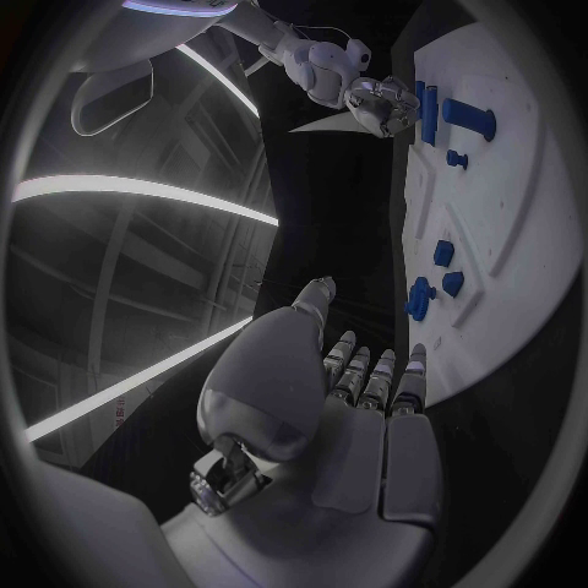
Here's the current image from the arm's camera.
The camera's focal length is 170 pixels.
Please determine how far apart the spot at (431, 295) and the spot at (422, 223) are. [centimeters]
11.1 centimeters
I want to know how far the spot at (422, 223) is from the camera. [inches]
7.8 inches
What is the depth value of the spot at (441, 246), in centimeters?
11.8 centimeters
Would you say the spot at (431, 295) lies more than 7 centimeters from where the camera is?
Yes
